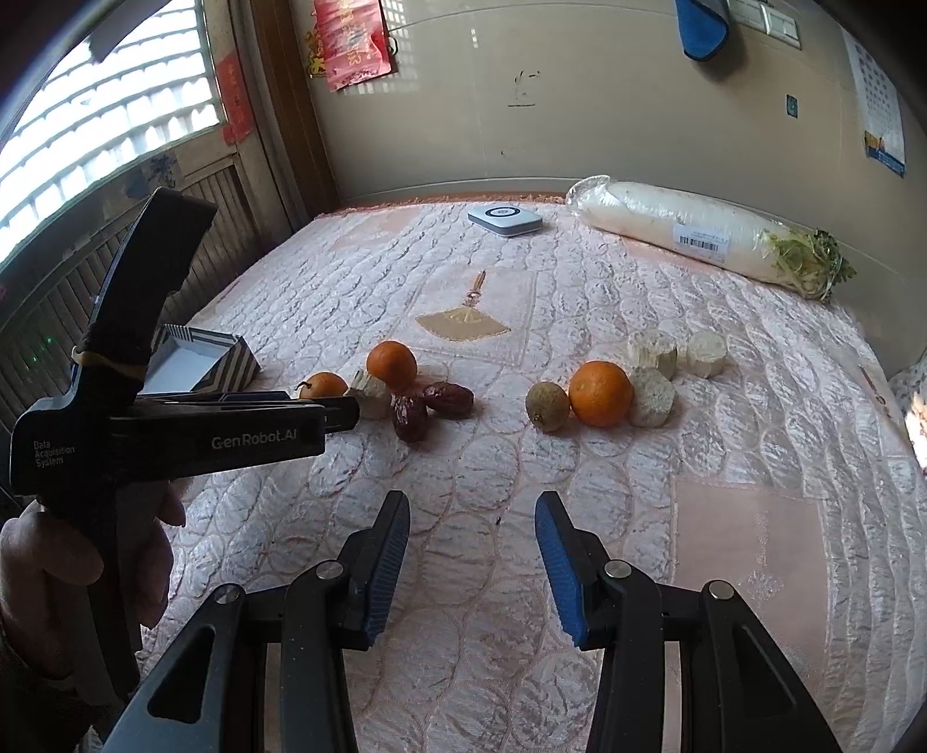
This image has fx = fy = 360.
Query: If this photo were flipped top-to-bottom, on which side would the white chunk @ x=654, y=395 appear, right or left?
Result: right
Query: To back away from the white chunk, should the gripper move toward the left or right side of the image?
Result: left
